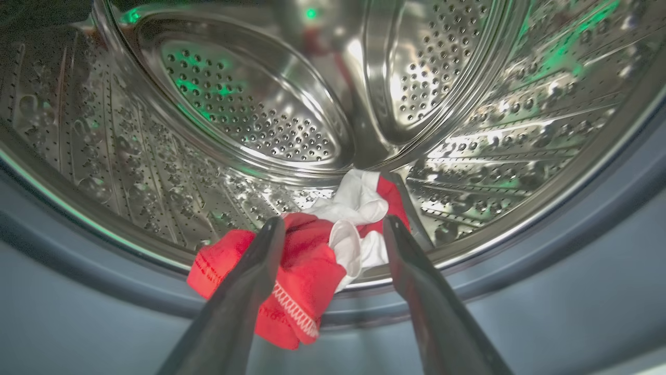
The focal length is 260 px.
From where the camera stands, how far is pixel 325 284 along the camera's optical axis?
123mm

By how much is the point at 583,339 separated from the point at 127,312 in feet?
0.732

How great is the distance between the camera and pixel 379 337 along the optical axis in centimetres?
15.2

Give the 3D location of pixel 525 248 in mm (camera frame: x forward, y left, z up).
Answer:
(134, -105, -24)

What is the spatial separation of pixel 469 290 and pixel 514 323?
27 millimetres

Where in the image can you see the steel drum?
(250, 104)

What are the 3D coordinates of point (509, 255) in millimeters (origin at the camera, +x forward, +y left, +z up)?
(139, -99, -29)

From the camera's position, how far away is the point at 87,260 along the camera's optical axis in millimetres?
138

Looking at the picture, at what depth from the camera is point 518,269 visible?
5.22 inches

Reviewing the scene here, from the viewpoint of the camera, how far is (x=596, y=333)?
10.0cm

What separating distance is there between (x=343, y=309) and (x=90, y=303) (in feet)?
0.458

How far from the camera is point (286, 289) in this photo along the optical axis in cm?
11.4

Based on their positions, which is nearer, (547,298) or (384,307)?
(547,298)

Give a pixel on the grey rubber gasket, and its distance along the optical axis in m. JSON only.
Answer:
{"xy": [572, 291], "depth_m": 0.111}

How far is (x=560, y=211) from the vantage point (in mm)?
126

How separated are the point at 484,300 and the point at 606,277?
54 millimetres

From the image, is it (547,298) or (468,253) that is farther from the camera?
(468,253)

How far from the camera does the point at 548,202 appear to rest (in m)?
0.130
